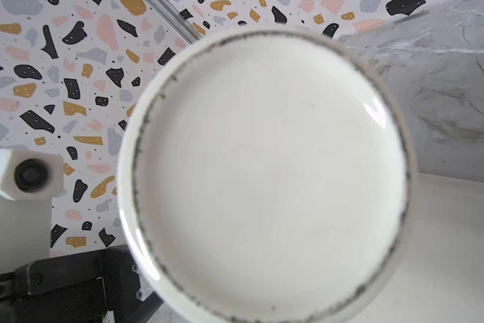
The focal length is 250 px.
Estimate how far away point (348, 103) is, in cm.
6.4
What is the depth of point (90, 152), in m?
0.62
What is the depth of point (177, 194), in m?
0.06
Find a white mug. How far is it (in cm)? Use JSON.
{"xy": [267, 167], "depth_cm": 6.4}
